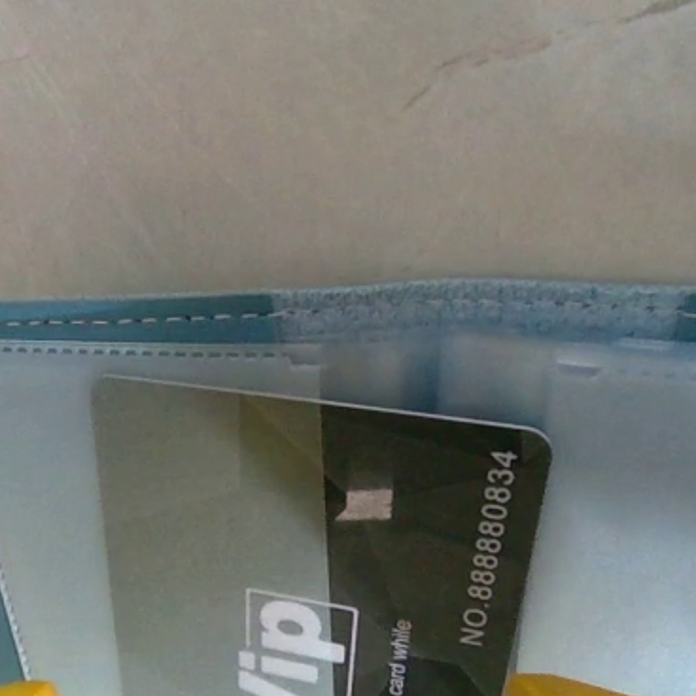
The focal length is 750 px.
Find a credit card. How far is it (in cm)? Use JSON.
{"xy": [320, 558], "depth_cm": 9.1}
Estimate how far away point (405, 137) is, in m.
0.082
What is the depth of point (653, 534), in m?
0.082
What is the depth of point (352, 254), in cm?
9.0
